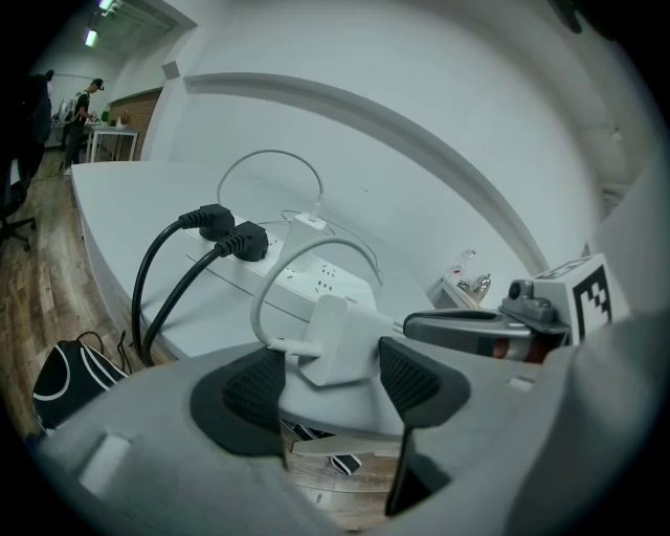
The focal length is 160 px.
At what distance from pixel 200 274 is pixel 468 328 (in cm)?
22.7

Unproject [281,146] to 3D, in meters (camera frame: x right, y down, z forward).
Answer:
(-0.396, -0.889, 0.977)

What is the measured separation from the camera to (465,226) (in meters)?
0.95

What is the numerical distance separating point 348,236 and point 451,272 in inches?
38.60

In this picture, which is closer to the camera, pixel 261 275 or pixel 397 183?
pixel 261 275

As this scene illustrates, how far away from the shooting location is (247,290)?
138 millimetres

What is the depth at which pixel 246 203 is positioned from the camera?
1.176 feet

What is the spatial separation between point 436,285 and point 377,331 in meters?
1.28

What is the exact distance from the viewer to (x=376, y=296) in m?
0.28

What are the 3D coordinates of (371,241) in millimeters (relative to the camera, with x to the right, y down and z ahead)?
(176, -115, 738)

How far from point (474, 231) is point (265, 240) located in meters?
1.40

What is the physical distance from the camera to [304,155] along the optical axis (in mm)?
984

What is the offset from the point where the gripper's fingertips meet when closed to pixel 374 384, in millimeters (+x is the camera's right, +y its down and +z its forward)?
(28, 55, 10)

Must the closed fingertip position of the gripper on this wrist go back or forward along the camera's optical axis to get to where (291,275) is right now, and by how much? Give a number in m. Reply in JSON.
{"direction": "forward", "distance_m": 0.040}

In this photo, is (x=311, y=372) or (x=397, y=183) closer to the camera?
(x=311, y=372)

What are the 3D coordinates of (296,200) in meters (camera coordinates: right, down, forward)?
(-0.183, -0.317, 0.727)

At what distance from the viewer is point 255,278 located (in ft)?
0.43

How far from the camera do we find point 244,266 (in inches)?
5.06

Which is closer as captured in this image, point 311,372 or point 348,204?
point 311,372

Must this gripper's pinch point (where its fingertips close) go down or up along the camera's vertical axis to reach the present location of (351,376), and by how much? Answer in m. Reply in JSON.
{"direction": "down", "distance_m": 0.019}

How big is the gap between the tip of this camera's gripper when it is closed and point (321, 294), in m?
0.05

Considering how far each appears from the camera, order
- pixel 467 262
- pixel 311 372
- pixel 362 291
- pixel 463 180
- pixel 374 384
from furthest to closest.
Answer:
1. pixel 467 262
2. pixel 463 180
3. pixel 362 291
4. pixel 374 384
5. pixel 311 372

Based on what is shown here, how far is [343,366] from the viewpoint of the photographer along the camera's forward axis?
0.09 m

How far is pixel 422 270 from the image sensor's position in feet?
3.65

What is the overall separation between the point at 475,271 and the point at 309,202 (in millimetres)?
1373

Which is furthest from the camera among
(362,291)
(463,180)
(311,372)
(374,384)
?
(463,180)

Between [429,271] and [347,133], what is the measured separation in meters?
1.17
